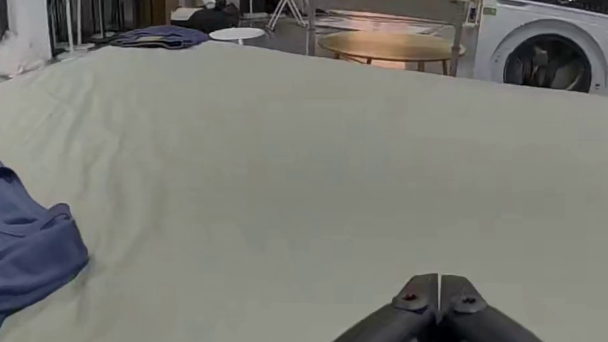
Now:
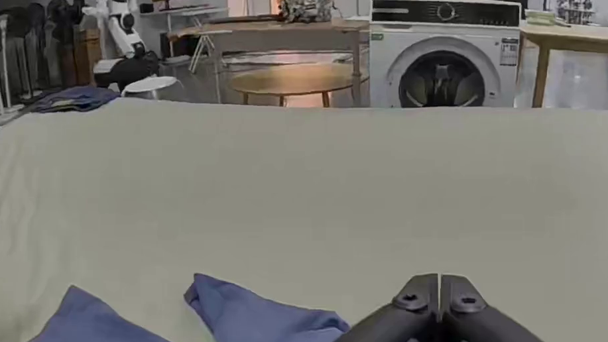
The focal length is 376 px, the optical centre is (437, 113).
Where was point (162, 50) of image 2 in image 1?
[242, 5]
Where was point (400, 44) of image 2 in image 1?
[513, 22]
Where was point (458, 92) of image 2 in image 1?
[556, 79]
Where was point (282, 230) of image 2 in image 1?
[442, 203]
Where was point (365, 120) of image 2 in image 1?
[493, 93]
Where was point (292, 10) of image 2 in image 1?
out of view
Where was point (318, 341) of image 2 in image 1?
hidden
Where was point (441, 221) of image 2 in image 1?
out of view
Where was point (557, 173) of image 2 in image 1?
out of view
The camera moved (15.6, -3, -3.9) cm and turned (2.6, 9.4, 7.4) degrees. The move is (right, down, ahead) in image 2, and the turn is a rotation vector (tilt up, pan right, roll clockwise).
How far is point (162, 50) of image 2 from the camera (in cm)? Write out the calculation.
In image 1: (242, 5)
Lens distortion: too large to triangulate
Depth ~ 454.4 cm
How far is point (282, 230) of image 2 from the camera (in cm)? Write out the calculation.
In image 1: (442, 203)
Lens distortion: too large to triangulate
Depth ~ 46.0 cm
